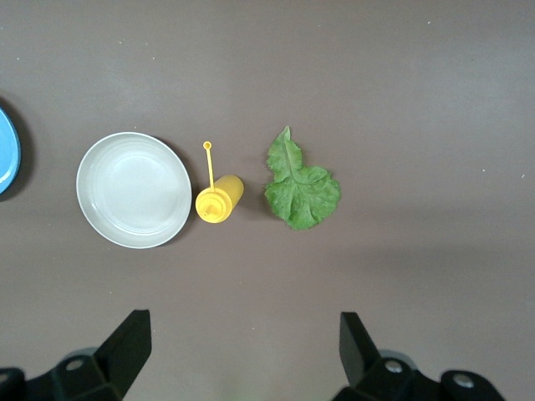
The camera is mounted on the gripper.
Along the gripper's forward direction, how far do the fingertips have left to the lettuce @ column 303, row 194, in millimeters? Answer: 380mm
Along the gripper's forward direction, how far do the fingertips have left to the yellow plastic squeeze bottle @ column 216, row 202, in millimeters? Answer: 247mm
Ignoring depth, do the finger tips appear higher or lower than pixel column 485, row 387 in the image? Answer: higher
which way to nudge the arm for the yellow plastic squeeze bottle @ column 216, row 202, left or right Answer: left
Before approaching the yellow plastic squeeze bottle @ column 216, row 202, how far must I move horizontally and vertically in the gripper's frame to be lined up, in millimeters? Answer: 54mm left; 31mm up
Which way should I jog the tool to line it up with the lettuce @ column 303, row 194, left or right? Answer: right
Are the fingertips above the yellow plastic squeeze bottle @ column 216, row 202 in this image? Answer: no
